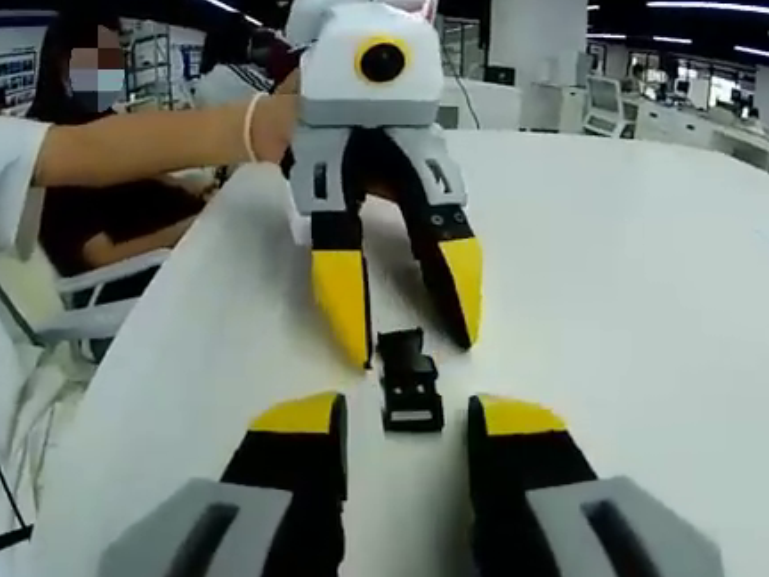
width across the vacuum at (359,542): vacuum not visible
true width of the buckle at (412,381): 0.8 inches
